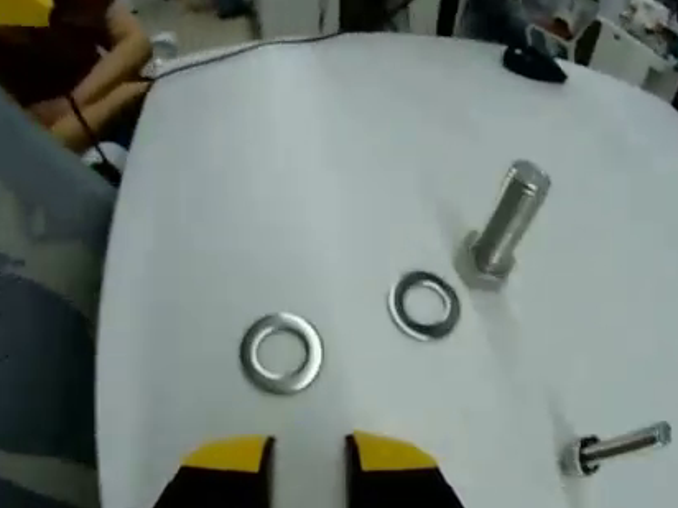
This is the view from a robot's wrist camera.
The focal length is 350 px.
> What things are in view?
Two metal washers, two bolts and a dark object are on a white table, with a person's arm and gripper tips also in view.
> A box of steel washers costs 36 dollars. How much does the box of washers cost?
36 dollars
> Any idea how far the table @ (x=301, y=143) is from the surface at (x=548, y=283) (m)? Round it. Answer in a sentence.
The surface at (x=548, y=283) lies at a distance from the table @ (x=301, y=143) of about 0.18 m.
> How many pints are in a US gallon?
8 pints
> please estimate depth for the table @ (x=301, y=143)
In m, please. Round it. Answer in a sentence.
By my estimate, the table @ (x=301, y=143) is 0.23 m from the camera.
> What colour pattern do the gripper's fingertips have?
The fingertips are yellow and black.
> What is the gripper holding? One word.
Nothing
